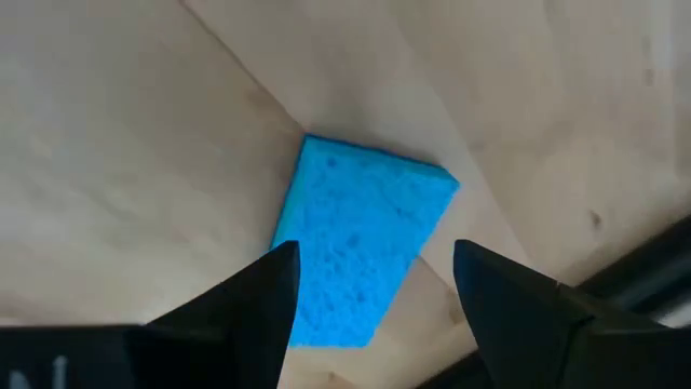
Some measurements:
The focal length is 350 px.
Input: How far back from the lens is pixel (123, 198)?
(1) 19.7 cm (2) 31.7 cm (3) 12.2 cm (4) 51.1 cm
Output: 3
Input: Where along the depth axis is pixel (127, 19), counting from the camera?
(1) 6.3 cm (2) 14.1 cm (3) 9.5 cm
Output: 3
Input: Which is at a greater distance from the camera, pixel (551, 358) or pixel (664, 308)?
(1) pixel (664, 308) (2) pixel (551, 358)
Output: 1
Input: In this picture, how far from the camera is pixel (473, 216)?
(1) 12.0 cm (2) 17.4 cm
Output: 2
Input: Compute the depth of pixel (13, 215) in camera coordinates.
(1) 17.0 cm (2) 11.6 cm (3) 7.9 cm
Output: 2
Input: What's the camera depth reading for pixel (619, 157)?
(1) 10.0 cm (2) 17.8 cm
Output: 2
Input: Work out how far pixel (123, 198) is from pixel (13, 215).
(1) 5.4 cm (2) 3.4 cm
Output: 2
